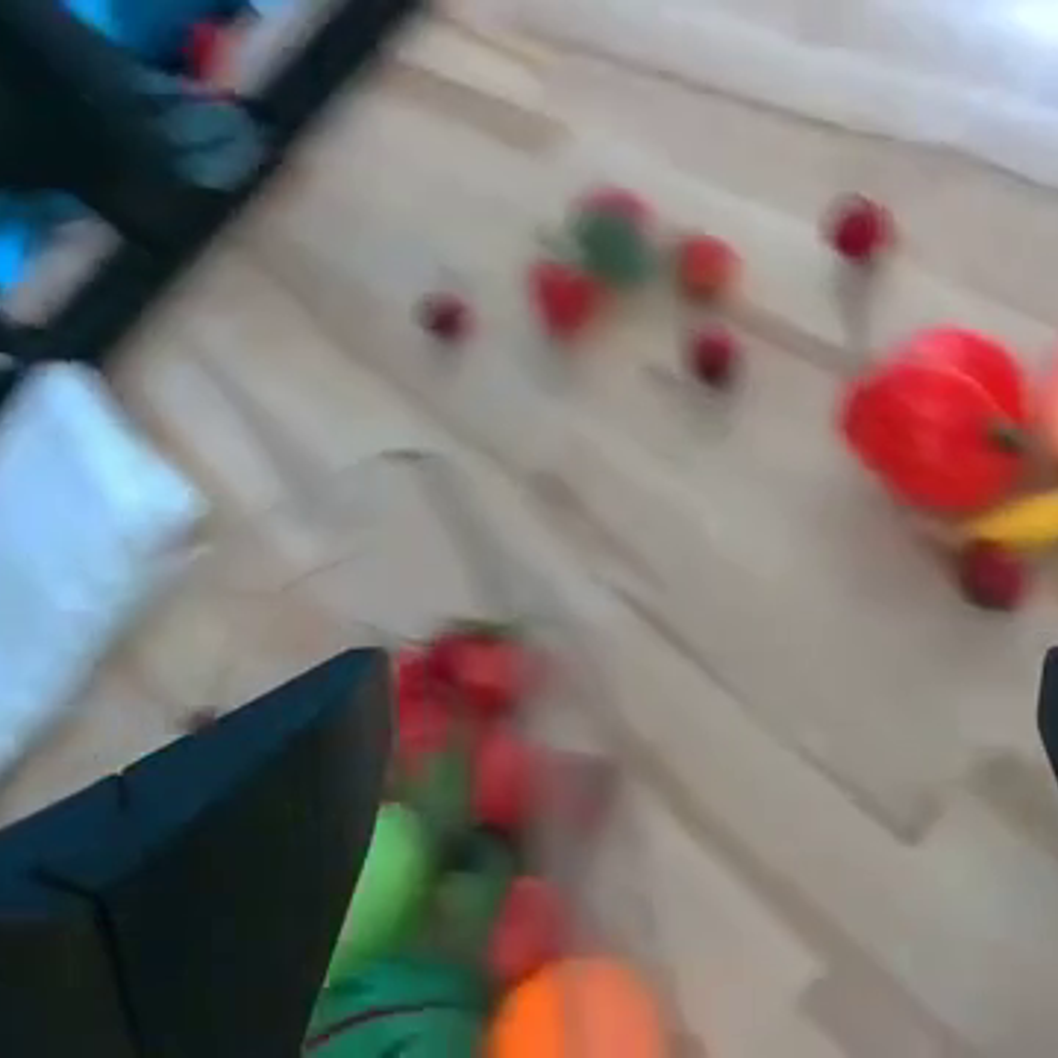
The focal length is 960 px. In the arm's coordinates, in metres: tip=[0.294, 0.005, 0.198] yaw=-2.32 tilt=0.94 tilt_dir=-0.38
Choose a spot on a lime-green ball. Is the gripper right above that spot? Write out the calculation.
Lime-green ball: at (395, 877)
Going straight down, the gripper lands at: (1018, 892)
Gap right in the picture ≈ -0.191 m
Gap up in the picture ≈ 0.010 m
Picture right, in the arm's axes = (cos(yaw), sin(yaw)) = (cos(-2.32), sin(-2.32)) = (-0.681, -0.732)
Picture up, in the arm's axes = (-sin(yaw), cos(yaw)) = (0.732, -0.681)
Move = gap right · picture right + gap up · picture up = -0.191 · (-0.681, -0.732) + 0.010 · (0.732, -0.681) = (0.137, 0.133) m
Goal = tip + move = (0.294, 0.005) + (0.137, 0.133) = (0.431, 0.138) m
Length of the move = √(0.137² + 0.133²) = 0.191 m
Lined up (within 0.02 m)? 0.191 ≥ 0.02, so no
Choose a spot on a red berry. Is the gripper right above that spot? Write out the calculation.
Red berry: at (994, 574)
Going straight down, the gripper lands at: (1018, 892)
Gap right in the picture ≈ 0.011 m (as if seen from straight overhead; perspective puts the point's pixel left of the landing spot)
Gap up in the picture ≈ 0.092 m
Picture right, in the arm's axes = (cos(yaw), sin(yaw)) = (cos(-2.32), sin(-2.32)) = (-0.681, -0.732)
Picture up, in the arm's axes = (-sin(yaw), cos(yaw)) = (0.732, -0.681)
Move = gap right · picture right + gap up · picture up = 0.011 · (-0.681, -0.732) + 0.092 · (0.732, -0.681) = (0.060, -0.071) m
Goal = tip + move = (0.294, 0.005) + (0.060, -0.071) = (0.354, -0.066) m
Length of the move = √(0.060² + (-0.071)²) = 0.093 m
Lined up (within 0.02 m)? 0.093 ≥ 0.02, so no
